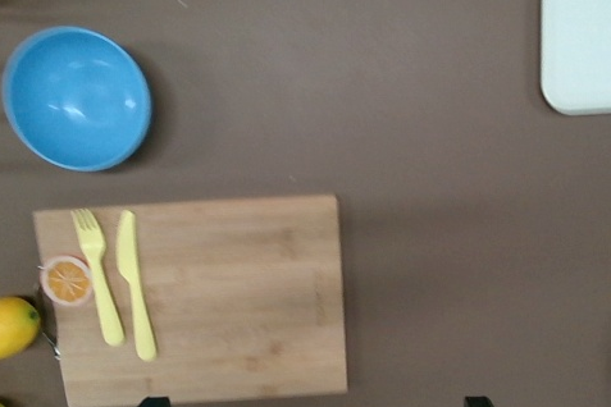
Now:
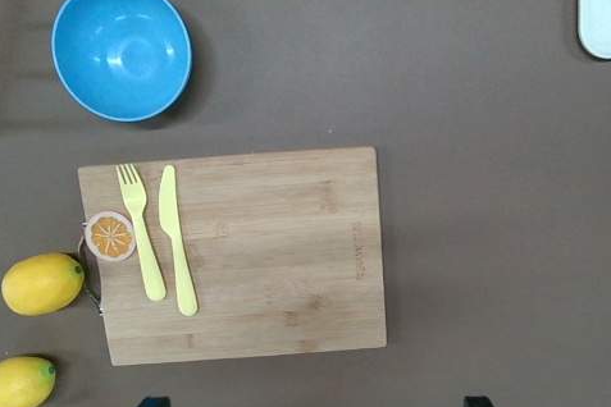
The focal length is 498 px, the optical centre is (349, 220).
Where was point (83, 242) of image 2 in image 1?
[39, 286]
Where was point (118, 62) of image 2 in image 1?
[75, 109]
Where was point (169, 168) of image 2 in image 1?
[128, 213]
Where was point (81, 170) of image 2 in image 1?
[37, 215]
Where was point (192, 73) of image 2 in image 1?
[152, 120]
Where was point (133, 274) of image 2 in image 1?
[91, 319]
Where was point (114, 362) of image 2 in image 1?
[71, 406]
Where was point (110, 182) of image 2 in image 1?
[67, 227]
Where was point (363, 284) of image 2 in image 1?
[323, 330]
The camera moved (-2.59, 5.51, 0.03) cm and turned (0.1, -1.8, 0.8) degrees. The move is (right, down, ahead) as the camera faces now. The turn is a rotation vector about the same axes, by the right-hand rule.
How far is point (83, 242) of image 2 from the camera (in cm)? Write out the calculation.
Match in image 1: (39, 286)
Lens distortion: small
With the camera's turn undone = (39, 286) rotated by (-0.1, 1.8, -0.8) degrees = (61, 290)
Disparity in y = 290 − 242 = 48 px
Pixels from centre = 290 − 220 = 70 px
Depth = (focal length × move down − pixels from centre × move ahead) ÷ disparity = (498 × 5.51 − 70 × 0.03) ÷ 48 = (2743.98 − 2.1) ÷ 48 = 2741.88 ÷ 48 = 57.1 cm
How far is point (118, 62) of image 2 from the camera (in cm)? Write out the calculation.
Match in image 1: (75, 109)
Lens distortion: small
With the camera's turn undone = (75, 109) rotated by (-0.1, 1.8, -0.8) degrees = (94, 115)
Disparity in y = 115 − 62 = 53 px
Pixels from centre = 115 − 220 = -105 px
Depth = (focal length × move down − pixels from centre × move ahead) ÷ disparity = (498 × 5.51 − (-105) × 0.03) ÷ 53 = (2743.98 − (-3.15)) ÷ 53 = 2747.13 ÷ 53 = 51.8 cm
